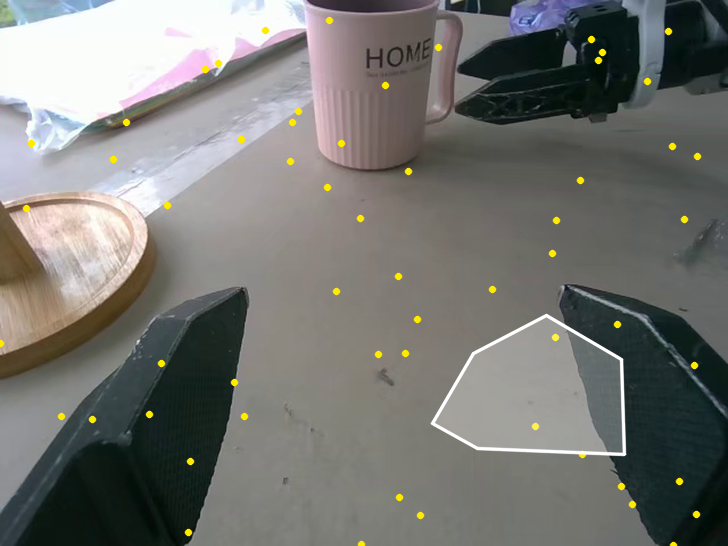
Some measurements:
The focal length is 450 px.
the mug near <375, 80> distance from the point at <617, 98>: 150 millimeters
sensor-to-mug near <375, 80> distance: 275 millimeters
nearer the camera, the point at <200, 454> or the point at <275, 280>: the point at <200, 454>
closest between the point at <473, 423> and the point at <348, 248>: the point at <473, 423>
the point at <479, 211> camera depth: 271 millimeters
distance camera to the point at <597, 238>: 251 millimeters
